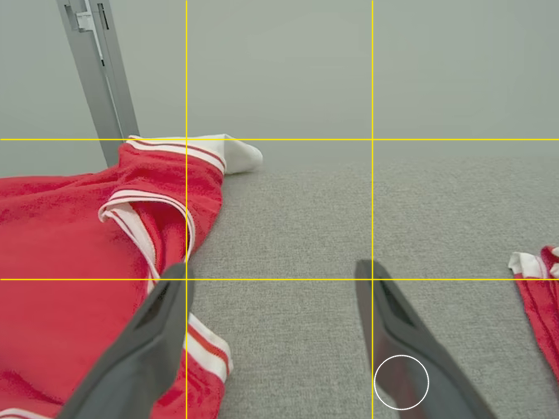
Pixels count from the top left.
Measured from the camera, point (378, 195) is 36 cm away.
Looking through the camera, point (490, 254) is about 28 cm away.
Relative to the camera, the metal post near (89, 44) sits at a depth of 63 cm.
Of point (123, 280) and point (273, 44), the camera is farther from point (273, 44).
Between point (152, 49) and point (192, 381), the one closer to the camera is point (192, 381).
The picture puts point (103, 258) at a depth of 28 cm.
